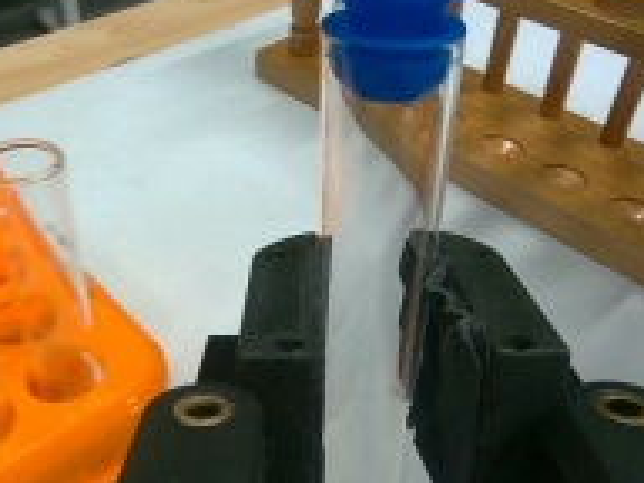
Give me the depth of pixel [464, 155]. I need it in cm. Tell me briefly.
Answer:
The depth of pixel [464, 155] is 30.4 centimeters.
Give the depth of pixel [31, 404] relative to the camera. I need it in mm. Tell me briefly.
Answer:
The z-distance from the camera to pixel [31, 404] is 158 millimeters.
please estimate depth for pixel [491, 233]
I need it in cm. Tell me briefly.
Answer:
Pixel [491, 233] sits 29.0 centimeters from the camera.
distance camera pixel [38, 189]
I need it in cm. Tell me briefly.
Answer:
In camera coordinates, pixel [38, 189] has a depth of 13.2 centimeters.
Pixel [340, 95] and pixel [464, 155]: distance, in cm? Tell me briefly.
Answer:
In the real scene, pixel [340, 95] and pixel [464, 155] are separated by 24.6 centimeters, point to point.
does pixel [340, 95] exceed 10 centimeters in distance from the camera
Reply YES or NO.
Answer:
NO
